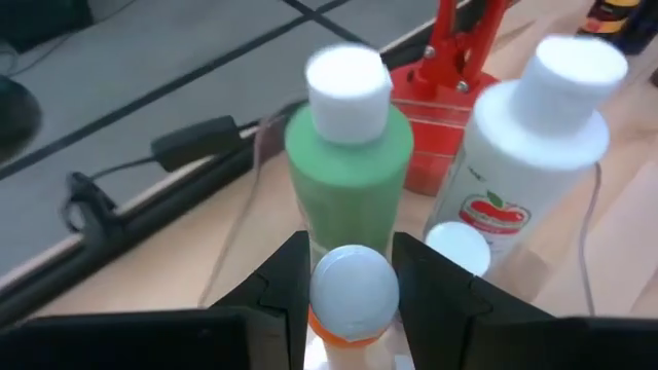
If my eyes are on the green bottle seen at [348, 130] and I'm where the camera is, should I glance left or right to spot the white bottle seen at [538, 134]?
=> right
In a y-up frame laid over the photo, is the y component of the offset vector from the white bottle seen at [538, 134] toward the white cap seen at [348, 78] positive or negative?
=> positive
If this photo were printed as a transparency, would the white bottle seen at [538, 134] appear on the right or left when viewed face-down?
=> left
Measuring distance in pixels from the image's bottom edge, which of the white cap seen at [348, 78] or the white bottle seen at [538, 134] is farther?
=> the white cap
